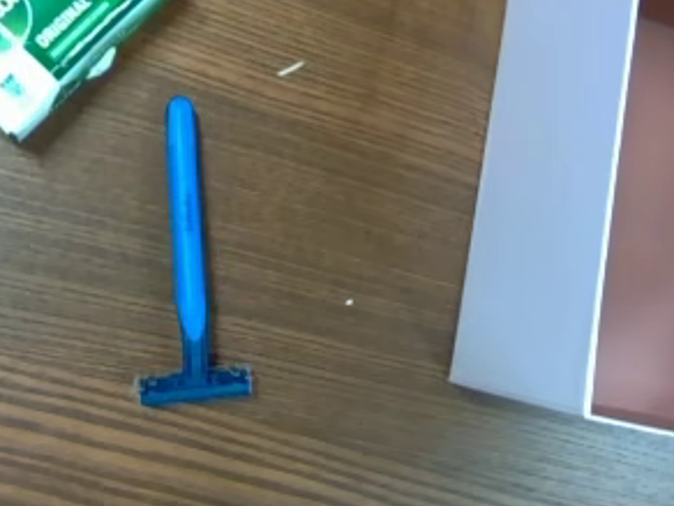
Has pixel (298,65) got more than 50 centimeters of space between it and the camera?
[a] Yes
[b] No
[b] No
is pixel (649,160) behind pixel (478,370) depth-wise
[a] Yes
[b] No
[a] Yes
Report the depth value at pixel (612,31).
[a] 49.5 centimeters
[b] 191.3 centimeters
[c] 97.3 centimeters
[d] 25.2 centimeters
[d] 25.2 centimeters
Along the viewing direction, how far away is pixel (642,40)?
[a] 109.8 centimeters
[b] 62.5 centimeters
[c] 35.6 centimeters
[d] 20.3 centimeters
[c] 35.6 centimeters
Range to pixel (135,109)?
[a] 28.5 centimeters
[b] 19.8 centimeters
[a] 28.5 centimeters
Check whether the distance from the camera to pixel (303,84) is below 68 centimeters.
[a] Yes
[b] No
[a] Yes
